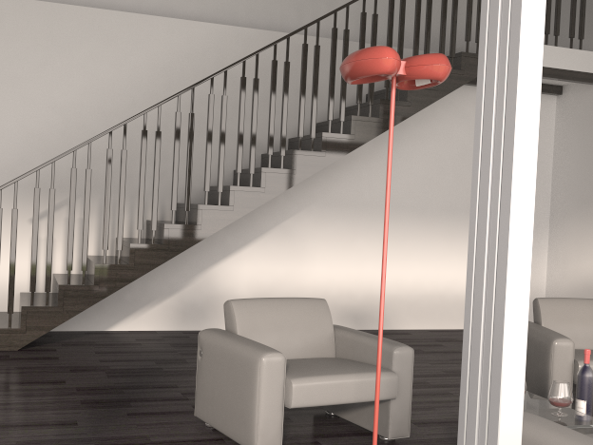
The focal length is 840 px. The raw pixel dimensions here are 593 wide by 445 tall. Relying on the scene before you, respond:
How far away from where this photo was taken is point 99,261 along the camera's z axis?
722cm

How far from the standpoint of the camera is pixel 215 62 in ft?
27.1

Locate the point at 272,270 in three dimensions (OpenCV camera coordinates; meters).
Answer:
(-0.24, 0.48, 8.53)

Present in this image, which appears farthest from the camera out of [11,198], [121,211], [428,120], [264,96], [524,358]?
[428,120]

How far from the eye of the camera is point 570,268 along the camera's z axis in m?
9.15

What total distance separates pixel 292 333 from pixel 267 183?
2.75 meters

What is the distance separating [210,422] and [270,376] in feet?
2.23

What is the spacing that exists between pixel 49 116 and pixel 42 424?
3845mm

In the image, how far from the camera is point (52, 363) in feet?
20.9

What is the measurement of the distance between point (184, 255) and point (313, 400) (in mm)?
4240

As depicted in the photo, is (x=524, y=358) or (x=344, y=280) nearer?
(x=524, y=358)

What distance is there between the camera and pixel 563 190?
9.34 metres

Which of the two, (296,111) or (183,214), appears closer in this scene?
(183,214)

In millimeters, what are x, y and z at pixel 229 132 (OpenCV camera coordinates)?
(-657, -885, 8342)

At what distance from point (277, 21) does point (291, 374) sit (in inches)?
238

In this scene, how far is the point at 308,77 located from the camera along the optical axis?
338 inches

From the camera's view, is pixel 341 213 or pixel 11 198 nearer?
pixel 11 198

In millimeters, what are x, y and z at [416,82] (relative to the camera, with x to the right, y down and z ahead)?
(420, -490, 2928)

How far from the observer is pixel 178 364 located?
6538 millimetres

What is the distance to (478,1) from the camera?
8077 millimetres

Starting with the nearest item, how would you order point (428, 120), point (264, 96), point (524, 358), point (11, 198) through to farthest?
point (524, 358) < point (11, 198) < point (264, 96) < point (428, 120)

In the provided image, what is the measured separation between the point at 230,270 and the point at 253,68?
6.60 feet

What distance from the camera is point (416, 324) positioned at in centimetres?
907
